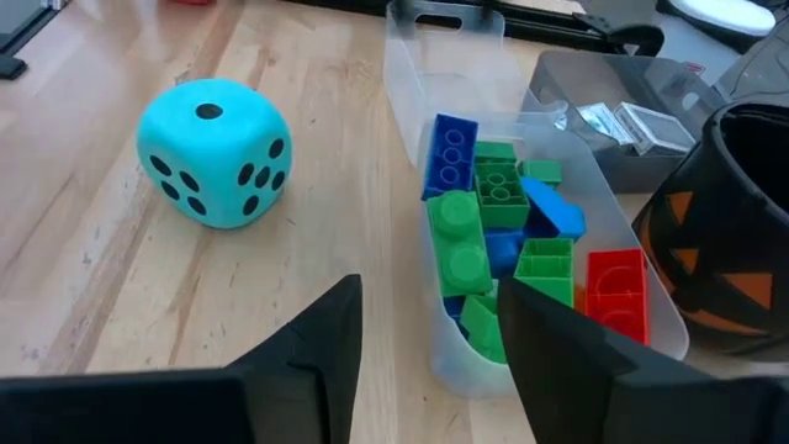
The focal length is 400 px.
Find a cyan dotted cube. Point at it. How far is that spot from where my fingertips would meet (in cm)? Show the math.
Where the fingertips would meet: at (434, 294), depth ≈ 10.9 cm
Cyan dotted cube: at (212, 156), depth ≈ 25.3 cm
Forward = object depth - fingertip depth = 25.3 - 10.9 = 14.4 cm
Right of the fingertips ≈ -12.7 cm
Down from the fingertips ≈ -6.3 cm
Distance = sqrt(forward^2 + right^2 + down^2) = sqrt(14.4^2 + (-12.7)^2 + (-6.3)^2) = 20.2 cm
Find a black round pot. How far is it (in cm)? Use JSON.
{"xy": [727, 234], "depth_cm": 24.6}
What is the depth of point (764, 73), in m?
2.75
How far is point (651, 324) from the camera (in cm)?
24.1
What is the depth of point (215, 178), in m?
0.26
